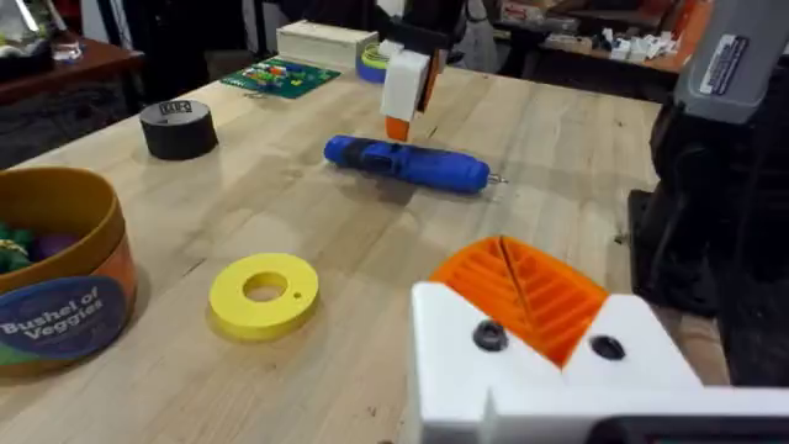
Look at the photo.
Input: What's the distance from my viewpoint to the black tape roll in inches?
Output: 21.8
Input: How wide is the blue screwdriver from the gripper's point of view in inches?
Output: 1.8
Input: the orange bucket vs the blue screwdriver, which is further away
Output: blue screwdriver
